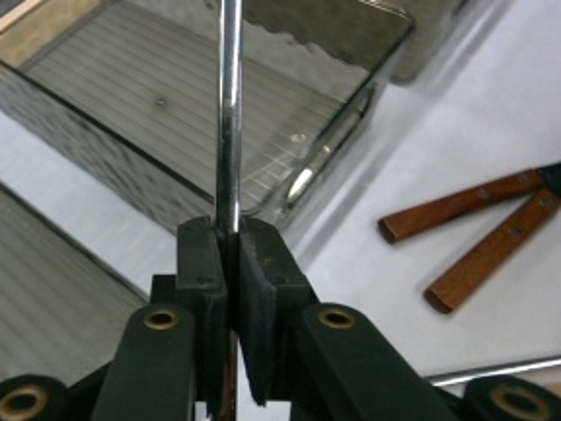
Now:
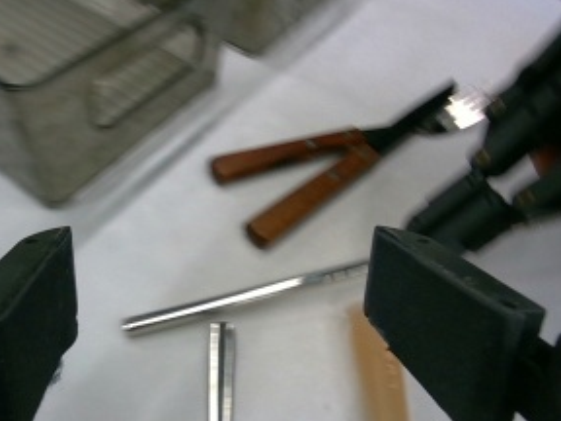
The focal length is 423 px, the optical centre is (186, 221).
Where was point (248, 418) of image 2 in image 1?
out of view
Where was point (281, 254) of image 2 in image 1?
[464, 317]
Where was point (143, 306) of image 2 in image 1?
hidden
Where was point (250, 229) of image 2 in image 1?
[432, 295]
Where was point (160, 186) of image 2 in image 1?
[333, 247]
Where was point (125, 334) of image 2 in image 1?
hidden
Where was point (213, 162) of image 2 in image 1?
[381, 220]
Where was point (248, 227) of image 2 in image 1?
[428, 292]
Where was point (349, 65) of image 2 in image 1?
[512, 83]
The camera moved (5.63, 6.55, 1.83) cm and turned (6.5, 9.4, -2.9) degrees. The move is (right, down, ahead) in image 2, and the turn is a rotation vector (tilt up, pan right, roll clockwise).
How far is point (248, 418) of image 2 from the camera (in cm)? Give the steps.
Same point in image 1: out of view, so can't triangulate
Depth ≈ 16.6 cm
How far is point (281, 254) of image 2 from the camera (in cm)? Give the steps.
Same point in image 1: (464, 317)
Lens distortion: small
With the camera's turn undone = (464, 317) rotated by (-6.5, -9.4, 2.9) degrees = (375, 370)
Parallax in y = 370 − 254 = 116 px
Pixels from centre = 370 − 221 = 149 px
Depth = (focal length × move down − pixels from centre × move ahead) ÷ parallax = (423 × 6.55 − 149 × 1.83) ÷ 116 = (2770.65 − 272.67) ÷ 116 = 2497.98 ÷ 116 = 21.5 cm
